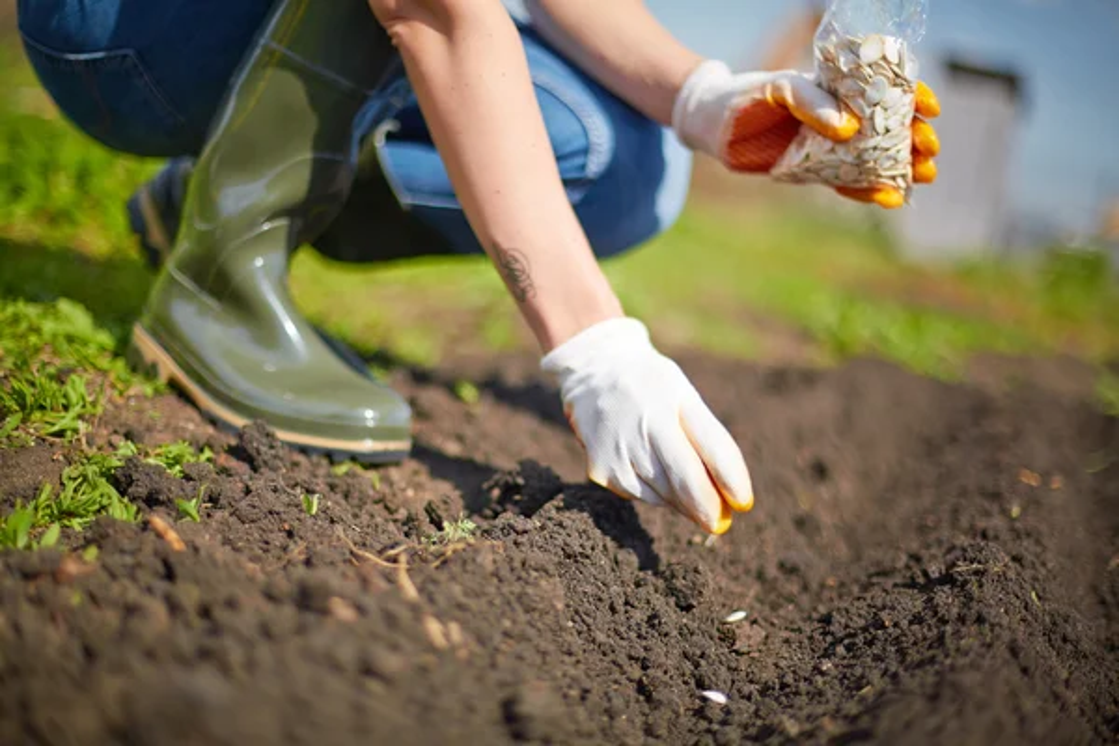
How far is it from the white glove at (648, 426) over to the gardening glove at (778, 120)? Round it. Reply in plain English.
The distance is about 0.29 m.
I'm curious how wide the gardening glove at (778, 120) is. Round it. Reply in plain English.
I'd say 0.08 m.
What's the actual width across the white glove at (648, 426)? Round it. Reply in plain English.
Maybe 0.09 m.
